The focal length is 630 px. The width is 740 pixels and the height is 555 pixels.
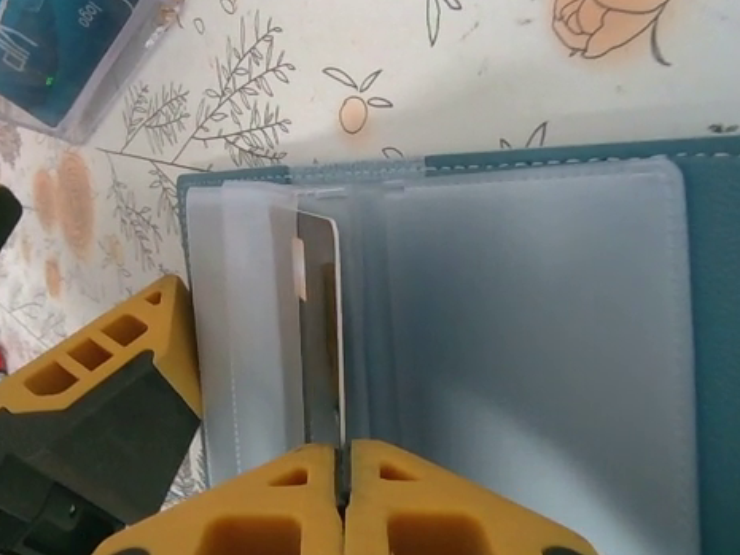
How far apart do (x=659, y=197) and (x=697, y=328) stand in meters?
0.018

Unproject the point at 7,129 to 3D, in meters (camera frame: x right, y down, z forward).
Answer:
(-0.198, -0.081, 0.328)

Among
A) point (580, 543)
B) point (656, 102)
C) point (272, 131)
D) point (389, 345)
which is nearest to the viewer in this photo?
point (580, 543)

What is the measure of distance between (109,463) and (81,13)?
134 mm

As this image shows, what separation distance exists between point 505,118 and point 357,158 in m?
0.038

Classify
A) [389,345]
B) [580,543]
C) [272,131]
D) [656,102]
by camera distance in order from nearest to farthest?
[580,543], [656,102], [389,345], [272,131]

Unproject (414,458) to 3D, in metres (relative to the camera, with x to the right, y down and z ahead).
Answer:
(0.006, 0.024, 0.086)

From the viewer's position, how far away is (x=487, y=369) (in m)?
0.106

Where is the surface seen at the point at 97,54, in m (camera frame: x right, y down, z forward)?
(-0.091, -0.074, 0.201)

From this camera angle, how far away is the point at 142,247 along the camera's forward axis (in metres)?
0.221

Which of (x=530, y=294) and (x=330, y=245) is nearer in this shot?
(x=530, y=294)

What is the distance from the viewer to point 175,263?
204 mm

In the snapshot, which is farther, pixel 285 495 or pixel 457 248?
pixel 457 248

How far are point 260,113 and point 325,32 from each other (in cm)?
3.1

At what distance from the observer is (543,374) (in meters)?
0.098

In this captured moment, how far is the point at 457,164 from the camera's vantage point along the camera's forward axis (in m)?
0.116

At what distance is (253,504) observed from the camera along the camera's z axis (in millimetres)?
73

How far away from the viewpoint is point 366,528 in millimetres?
68

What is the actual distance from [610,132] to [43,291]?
0.988 feet

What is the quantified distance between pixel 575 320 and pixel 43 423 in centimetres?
11.8

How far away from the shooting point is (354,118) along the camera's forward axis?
13.4 centimetres

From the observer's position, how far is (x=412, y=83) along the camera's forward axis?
0.397 feet

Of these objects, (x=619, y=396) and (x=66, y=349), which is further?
(x=66, y=349)
